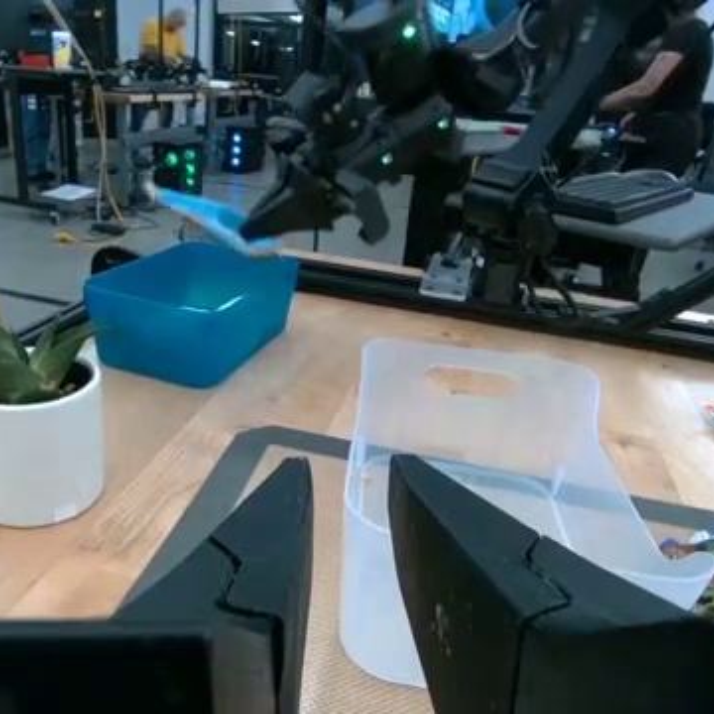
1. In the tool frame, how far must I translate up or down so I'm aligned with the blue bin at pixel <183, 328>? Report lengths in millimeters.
down: 90 mm
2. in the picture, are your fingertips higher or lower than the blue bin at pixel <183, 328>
lower
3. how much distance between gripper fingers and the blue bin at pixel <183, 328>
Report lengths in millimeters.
405 mm
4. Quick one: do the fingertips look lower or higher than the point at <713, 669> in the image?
higher
